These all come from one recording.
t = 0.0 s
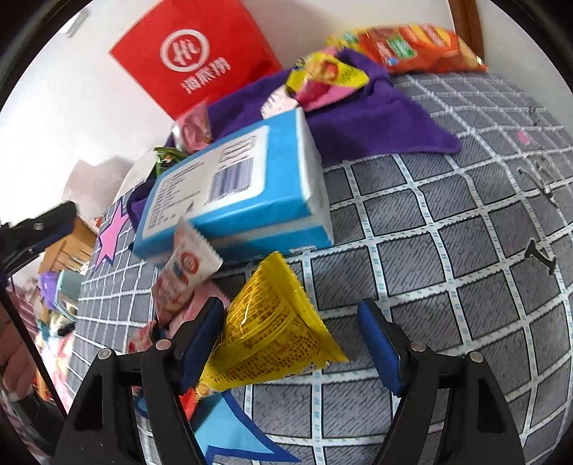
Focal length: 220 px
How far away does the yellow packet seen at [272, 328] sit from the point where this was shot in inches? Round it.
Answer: 3
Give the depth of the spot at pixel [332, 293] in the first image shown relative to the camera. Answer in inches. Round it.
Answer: 5
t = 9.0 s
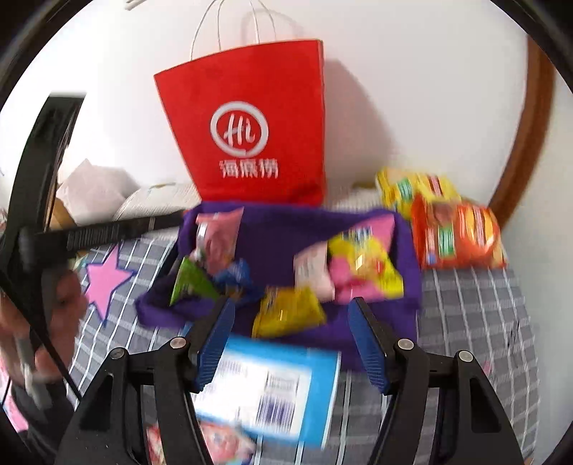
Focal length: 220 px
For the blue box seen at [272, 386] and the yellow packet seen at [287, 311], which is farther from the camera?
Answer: yellow packet
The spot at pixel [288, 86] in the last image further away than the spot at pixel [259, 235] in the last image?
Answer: nope
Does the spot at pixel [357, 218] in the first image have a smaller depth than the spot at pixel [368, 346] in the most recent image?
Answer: nope
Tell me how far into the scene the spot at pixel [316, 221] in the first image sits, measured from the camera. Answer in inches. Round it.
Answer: 5
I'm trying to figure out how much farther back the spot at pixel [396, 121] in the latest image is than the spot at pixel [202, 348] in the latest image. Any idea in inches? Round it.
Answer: 10
